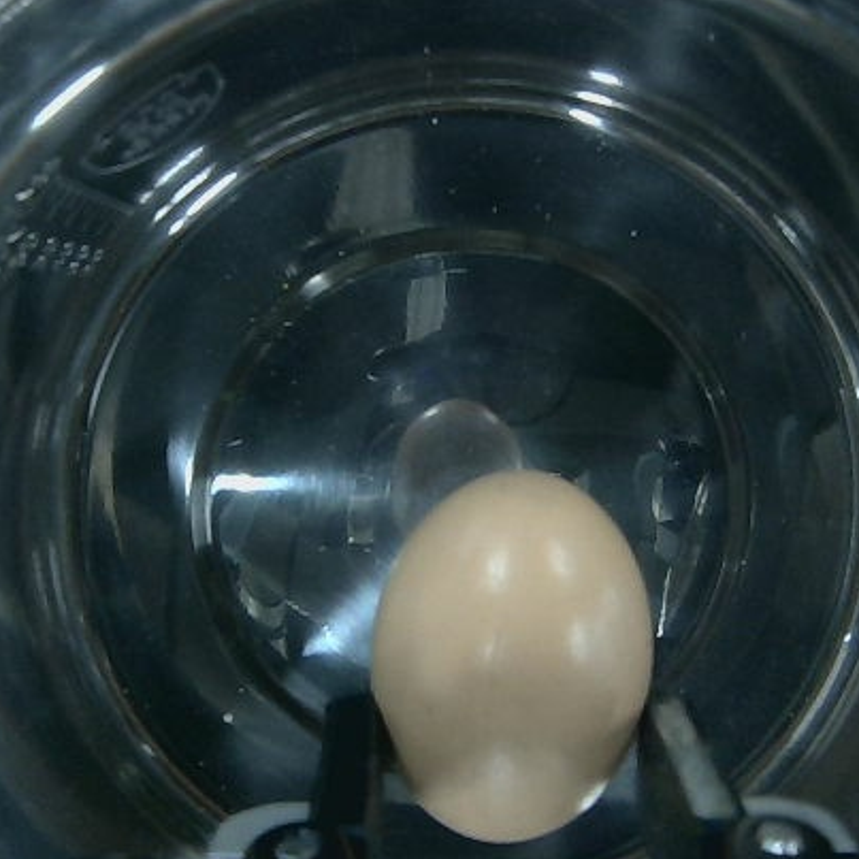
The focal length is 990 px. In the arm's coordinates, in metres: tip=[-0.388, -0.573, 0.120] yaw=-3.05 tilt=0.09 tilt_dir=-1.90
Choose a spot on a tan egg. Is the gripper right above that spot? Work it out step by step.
Tan egg: at (512, 644)
Going straight down, the gripper lands at: (506, 759)
Gap right in the picture: about -0.002 m
Gap up in the picture: about 0.025 m
Picture right, in the arm's axes = (cos(yaw), sin(yaw)) = (cos(-3.05), sin(-3.05)) = (-0.996, -0.091)
Picture up, in the arm's axes = (-sin(yaw), cos(yaw)) = (0.091, -0.996)
Move = gap right * picture right + gap up * picture up = -0.002 * (-0.996, -0.091) + 0.025 * (0.091, -0.996) = (0.004, -0.025) m
New position = tip + move = (-0.388, -0.573) + (0.004, -0.025) = (-0.384, -0.598) m
Distance to move = sqrt(0.004^2 + (-0.025)^2) = 0.025 m
Lined up (within 0.02 m)? 0.025 >= 0.02, so no
